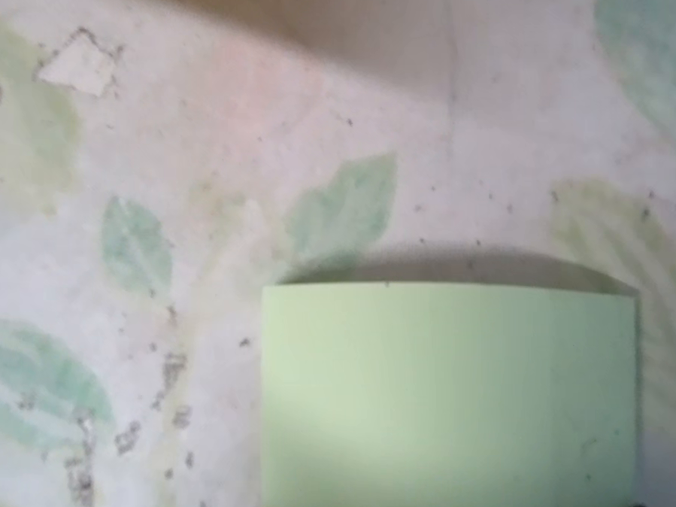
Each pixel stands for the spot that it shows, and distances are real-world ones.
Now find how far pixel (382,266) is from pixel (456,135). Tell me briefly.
I'd say 1.2 in.
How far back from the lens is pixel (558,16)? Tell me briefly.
3.9 in or so.
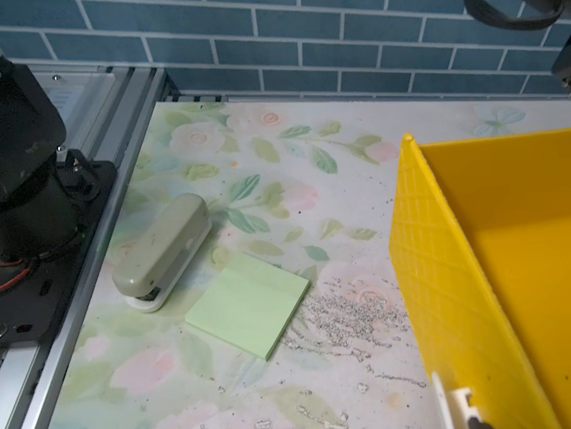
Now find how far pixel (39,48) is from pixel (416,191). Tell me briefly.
I'd say 24.5 in.
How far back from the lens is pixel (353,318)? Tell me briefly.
12.5 in or so.
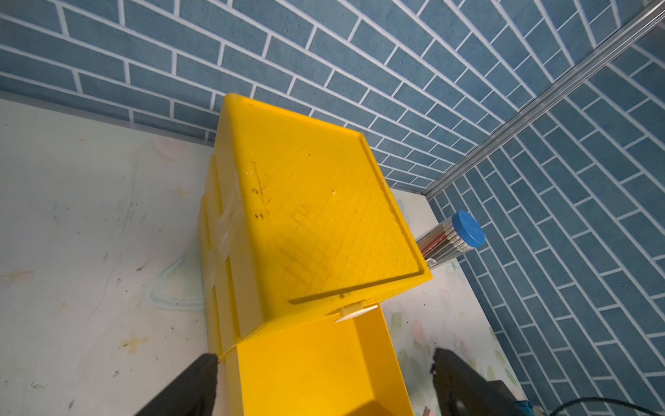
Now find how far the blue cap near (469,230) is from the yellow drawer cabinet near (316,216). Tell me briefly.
I'd say 13.0 in.
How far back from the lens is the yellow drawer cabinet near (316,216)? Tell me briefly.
8.2 in or so.
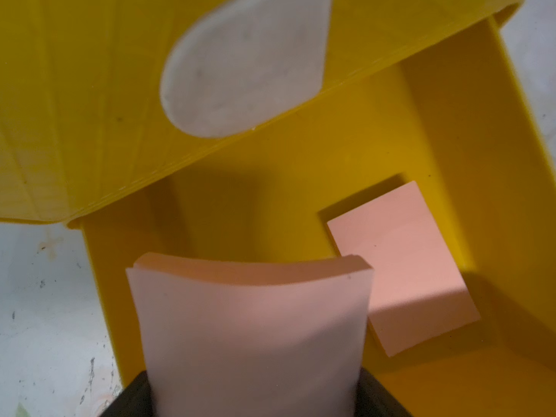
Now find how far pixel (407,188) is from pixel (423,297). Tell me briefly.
I'd say 2.3 in.
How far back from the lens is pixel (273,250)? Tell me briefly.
6.4 in or so.
